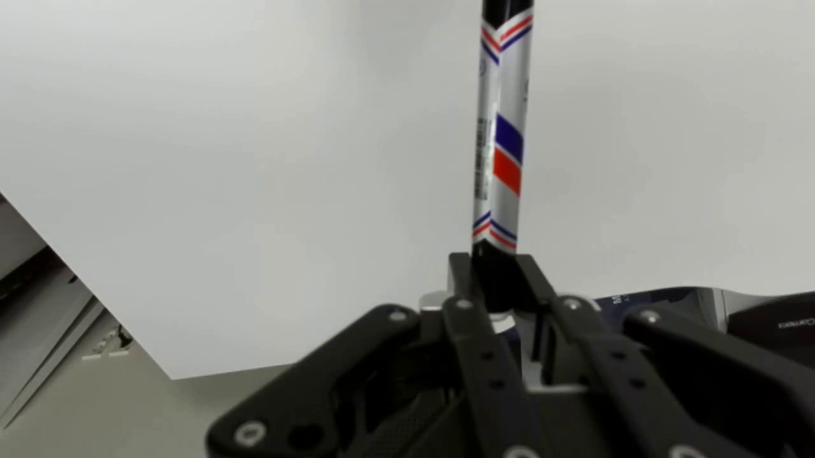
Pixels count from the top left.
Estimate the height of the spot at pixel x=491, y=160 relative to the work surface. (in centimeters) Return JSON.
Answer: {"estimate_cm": 23.5}
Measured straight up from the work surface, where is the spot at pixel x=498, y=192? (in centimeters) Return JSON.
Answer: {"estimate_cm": 23.8}
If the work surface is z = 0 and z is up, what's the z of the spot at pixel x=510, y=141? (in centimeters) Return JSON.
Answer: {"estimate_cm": 23.3}
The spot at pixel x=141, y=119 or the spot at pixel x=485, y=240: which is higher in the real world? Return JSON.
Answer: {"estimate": "spot at pixel x=485, y=240"}
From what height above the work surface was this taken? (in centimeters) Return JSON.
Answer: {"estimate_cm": 36.9}
